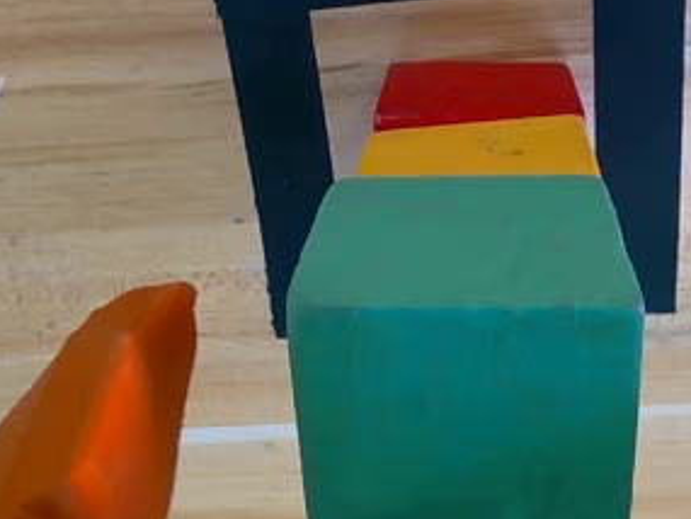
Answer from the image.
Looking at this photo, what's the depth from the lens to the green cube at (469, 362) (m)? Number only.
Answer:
0.108
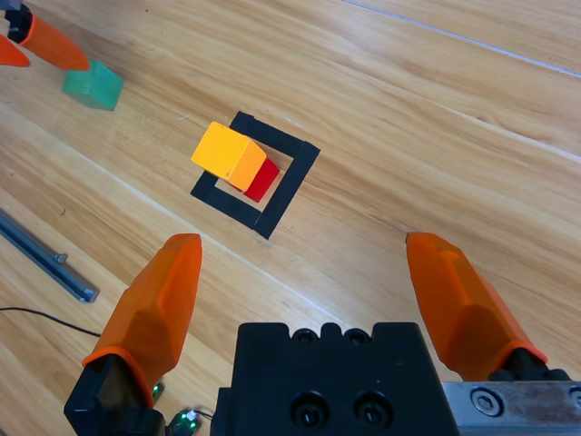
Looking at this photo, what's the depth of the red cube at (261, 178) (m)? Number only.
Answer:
0.328
